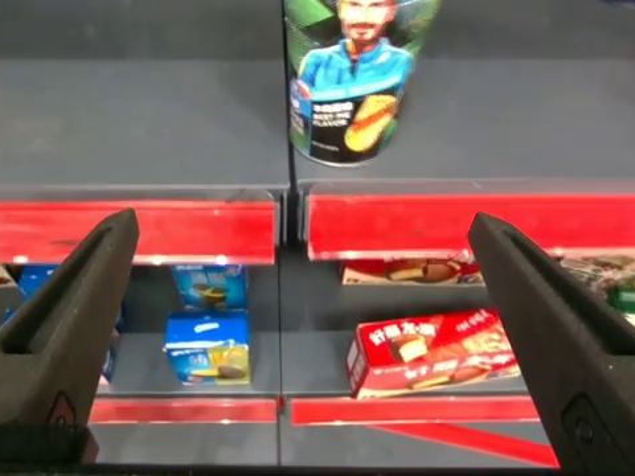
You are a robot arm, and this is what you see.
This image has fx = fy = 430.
Operator: Say how far the green-blue chip can @ column 359, row 81 is from the spot at pixel column 308, row 109. Use a full sentence.
Robot: Between the green-blue chip can @ column 359, row 81 and the spot at pixel column 308, row 109, the distance is 3.3 cm.
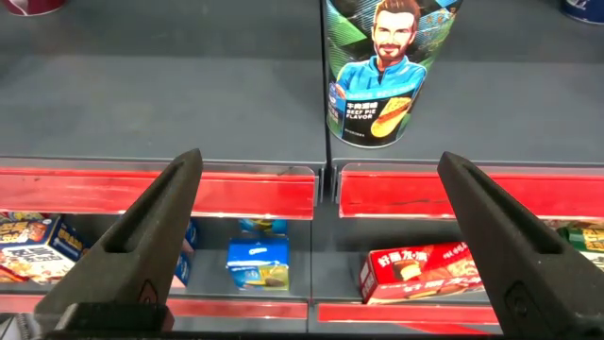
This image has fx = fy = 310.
Operator: Say how far the green-and-black chip can @ column 387, row 67 is from the spot at pixel column 505, row 309. Use a full sentence.
Robot: Between the green-and-black chip can @ column 387, row 67 and the spot at pixel column 505, row 309, the distance is 14.6 cm.
